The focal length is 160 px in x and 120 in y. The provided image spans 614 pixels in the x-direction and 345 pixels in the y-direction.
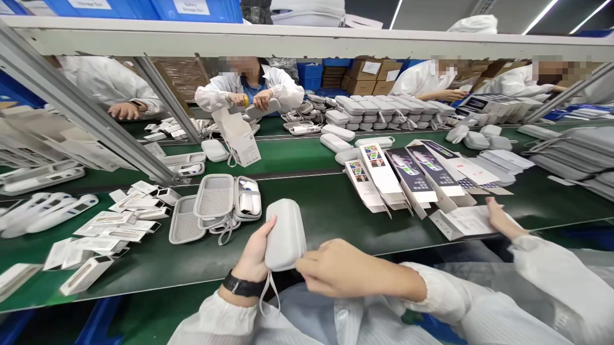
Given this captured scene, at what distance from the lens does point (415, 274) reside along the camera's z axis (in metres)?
0.271

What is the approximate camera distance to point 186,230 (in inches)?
16.55

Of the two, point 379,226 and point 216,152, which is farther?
point 216,152

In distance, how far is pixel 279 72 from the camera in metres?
0.846

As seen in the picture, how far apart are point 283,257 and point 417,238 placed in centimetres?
43.9

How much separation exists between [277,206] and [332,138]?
0.529 m

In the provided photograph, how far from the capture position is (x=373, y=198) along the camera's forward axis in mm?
465

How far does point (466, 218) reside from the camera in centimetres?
46.7

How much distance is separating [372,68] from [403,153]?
120.49 inches

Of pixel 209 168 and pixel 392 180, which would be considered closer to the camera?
pixel 392 180

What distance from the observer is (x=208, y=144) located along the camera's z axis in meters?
0.686

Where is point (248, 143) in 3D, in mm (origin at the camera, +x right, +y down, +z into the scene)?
(-218, -141, 587)

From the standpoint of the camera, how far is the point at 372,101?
90.9 centimetres

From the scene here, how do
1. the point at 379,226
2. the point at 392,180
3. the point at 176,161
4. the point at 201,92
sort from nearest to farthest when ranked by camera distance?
1. the point at 392,180
2. the point at 379,226
3. the point at 176,161
4. the point at 201,92

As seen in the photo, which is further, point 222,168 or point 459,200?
point 222,168

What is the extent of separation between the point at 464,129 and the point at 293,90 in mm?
934

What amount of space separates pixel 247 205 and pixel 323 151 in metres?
0.488

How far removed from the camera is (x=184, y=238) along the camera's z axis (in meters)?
0.408

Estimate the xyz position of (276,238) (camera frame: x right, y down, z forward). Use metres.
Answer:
(-0.060, 0.168, 0.318)

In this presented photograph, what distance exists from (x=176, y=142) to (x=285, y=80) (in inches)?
28.05

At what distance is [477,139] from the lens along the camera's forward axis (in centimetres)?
83.5

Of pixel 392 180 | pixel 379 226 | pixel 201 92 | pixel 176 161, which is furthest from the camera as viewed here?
pixel 201 92

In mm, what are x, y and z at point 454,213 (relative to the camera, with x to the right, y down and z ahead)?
(425, 156, 482)
